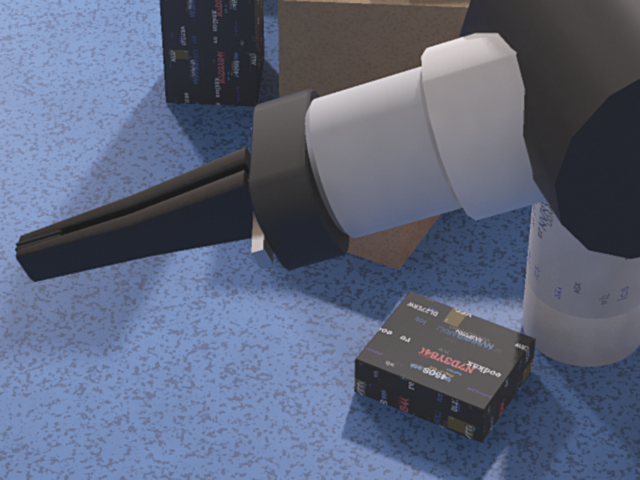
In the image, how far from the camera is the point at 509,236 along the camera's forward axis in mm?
1282

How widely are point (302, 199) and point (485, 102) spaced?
8.4cm

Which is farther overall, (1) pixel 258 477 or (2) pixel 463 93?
(1) pixel 258 477

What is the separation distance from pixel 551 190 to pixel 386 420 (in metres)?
0.429

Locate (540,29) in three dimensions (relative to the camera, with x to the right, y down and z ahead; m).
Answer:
(0.086, -0.082, 0.760)

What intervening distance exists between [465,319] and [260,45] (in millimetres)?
314

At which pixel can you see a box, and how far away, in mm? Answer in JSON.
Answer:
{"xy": [444, 366], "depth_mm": 1149}

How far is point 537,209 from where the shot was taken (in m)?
1.145

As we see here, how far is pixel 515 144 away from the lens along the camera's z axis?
764mm

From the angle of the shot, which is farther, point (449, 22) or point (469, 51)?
point (449, 22)

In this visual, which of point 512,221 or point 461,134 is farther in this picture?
point 512,221

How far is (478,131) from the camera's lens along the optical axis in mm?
765

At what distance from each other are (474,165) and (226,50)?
61.2cm

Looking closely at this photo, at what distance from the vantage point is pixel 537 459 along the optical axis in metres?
1.131

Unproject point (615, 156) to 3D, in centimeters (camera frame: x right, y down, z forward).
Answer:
(11.2, -3.2, 73.8)

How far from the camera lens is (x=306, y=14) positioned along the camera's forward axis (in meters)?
1.285

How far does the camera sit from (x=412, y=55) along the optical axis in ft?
4.266

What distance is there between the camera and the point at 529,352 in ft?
3.825
